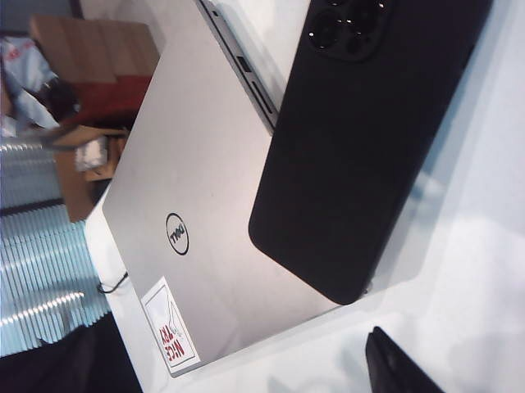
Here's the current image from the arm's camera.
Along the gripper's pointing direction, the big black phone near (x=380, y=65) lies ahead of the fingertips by 4.5 in.
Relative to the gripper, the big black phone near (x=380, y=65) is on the right.
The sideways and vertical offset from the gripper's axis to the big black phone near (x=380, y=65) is 2.3 in to the right and 1.7 in up.
